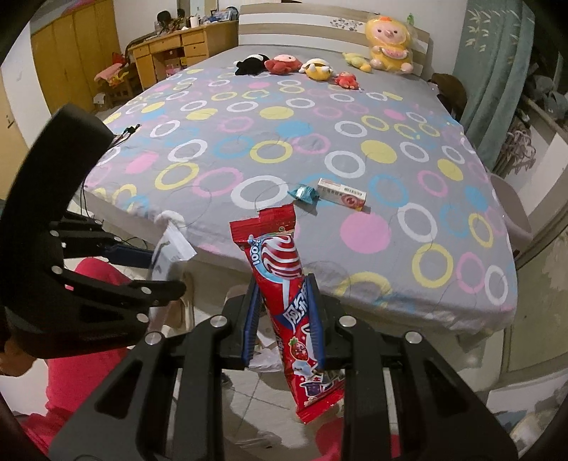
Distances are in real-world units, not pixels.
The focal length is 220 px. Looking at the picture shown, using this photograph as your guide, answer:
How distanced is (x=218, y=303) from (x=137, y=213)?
0.456 m

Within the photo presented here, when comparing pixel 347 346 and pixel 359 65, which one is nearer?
pixel 347 346

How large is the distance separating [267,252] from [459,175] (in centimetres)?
73.3

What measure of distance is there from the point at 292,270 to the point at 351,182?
0.414m

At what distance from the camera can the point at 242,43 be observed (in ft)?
5.241

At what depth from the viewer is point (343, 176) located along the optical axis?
19.17 inches

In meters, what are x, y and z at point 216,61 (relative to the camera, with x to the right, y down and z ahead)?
(-0.501, -1.226, 1.212)

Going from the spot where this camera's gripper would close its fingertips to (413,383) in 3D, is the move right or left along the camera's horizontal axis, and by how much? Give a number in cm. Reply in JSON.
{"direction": "right", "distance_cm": 3.7}

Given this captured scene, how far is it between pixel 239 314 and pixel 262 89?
38.03 inches

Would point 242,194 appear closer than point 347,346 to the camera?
No

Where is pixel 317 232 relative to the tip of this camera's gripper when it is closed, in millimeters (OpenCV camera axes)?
(60, -29, 262)

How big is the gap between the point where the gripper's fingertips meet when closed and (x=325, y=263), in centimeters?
24.4

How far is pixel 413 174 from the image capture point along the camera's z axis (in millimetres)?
508

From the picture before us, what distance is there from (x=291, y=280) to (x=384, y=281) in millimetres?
295

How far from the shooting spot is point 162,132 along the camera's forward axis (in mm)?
604

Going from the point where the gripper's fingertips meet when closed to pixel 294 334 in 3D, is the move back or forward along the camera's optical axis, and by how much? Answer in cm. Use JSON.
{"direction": "back", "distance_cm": 3.0}

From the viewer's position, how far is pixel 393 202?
1.460ft

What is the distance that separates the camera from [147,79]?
5.617ft

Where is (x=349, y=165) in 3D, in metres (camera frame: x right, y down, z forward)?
(0.162, -0.154, 0.511)

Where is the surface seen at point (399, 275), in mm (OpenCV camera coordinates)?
(205, 85, 344)

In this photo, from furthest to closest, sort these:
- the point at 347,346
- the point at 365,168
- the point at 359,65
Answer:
the point at 359,65 > the point at 365,168 > the point at 347,346

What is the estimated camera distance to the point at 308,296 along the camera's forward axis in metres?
0.102

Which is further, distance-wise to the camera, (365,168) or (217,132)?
(217,132)

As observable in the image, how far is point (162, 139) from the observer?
57.8 cm

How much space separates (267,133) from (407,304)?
1.794 feet

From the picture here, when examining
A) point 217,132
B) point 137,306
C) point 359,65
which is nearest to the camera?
point 137,306

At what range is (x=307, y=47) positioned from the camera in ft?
4.890
